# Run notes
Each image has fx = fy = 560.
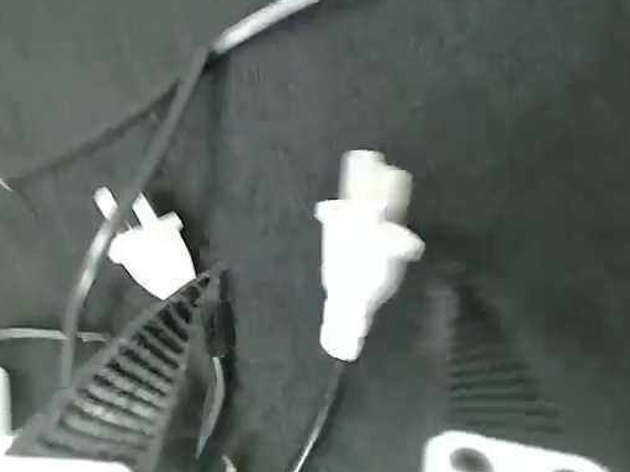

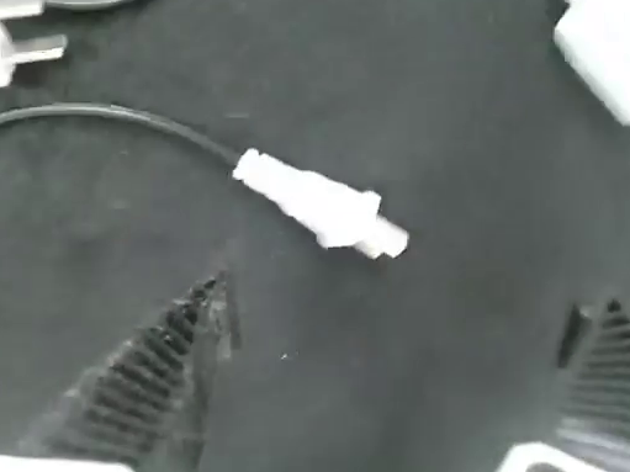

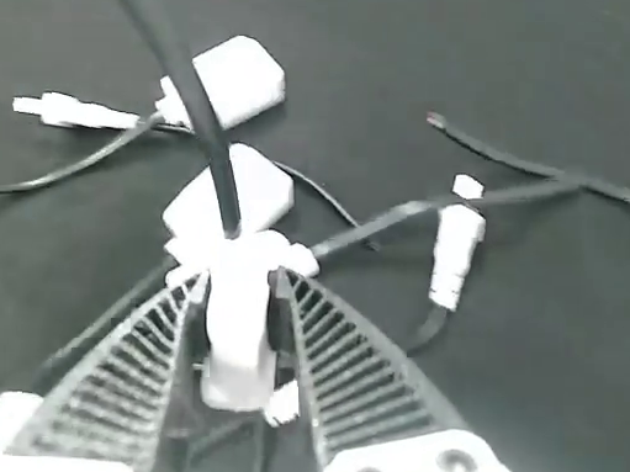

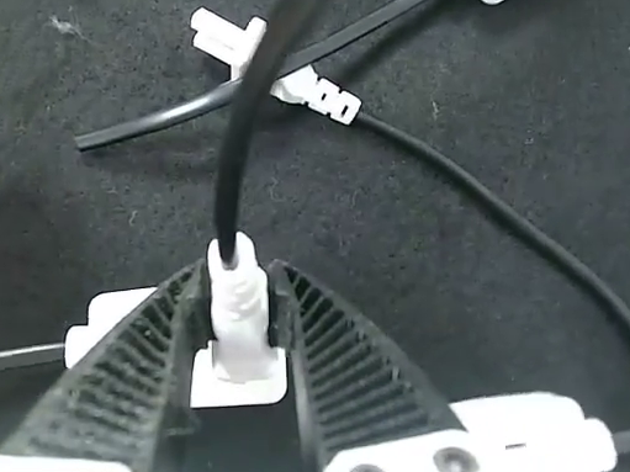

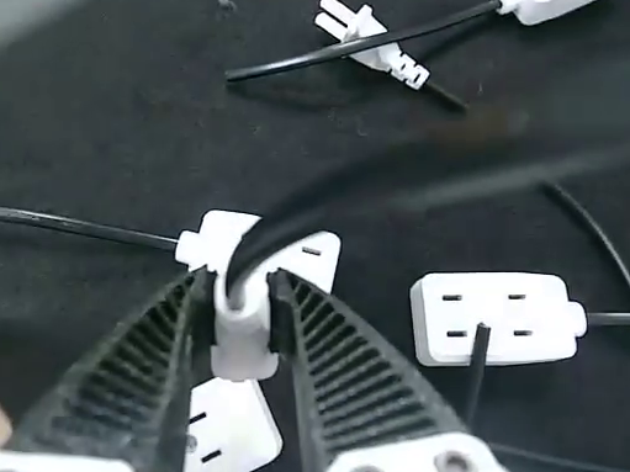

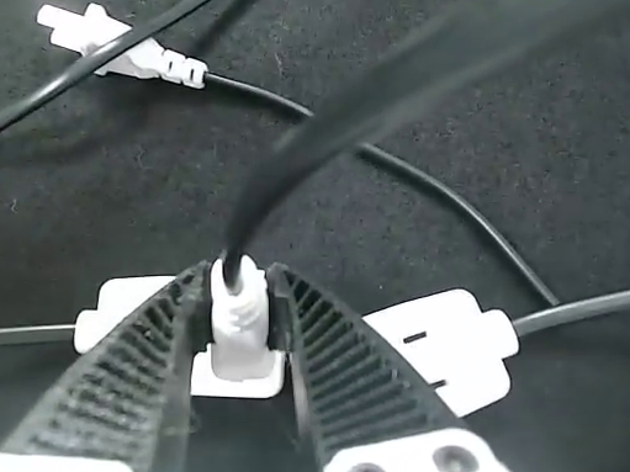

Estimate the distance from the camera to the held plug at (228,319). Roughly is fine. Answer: around 5 in
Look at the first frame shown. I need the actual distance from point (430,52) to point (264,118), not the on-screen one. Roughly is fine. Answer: around 2 in
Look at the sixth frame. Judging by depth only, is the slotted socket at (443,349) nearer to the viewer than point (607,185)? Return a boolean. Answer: true
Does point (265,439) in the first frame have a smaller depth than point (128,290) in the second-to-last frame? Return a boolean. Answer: true
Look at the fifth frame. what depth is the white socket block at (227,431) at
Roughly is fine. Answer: around 7 in
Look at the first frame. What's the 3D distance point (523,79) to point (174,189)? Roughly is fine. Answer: around 4 in
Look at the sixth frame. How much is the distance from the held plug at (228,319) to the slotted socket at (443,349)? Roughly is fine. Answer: around 2 in
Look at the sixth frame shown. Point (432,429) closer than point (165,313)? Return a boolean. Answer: true
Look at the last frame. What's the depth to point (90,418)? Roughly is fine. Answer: around 3 in
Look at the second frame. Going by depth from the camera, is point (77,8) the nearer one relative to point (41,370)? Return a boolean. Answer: true
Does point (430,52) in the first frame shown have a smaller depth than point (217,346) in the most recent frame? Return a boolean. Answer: false
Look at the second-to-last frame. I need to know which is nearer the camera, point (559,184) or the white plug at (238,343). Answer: the white plug at (238,343)
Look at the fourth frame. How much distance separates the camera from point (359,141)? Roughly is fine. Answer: around 7 in
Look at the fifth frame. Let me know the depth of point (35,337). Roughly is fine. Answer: around 8 in
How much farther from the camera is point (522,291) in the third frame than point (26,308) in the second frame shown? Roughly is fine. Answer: 3 in
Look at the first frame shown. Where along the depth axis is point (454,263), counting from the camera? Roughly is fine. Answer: around 6 in
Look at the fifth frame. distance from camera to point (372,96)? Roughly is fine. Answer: around 9 in
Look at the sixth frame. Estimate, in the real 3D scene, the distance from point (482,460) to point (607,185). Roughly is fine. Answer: around 5 in
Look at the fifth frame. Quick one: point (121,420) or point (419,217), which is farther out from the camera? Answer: point (419,217)
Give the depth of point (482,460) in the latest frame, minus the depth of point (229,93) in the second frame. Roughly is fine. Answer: -3 in
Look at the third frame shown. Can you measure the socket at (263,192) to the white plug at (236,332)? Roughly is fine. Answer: around 5 in
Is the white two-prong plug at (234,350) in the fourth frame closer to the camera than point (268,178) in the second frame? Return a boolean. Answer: true
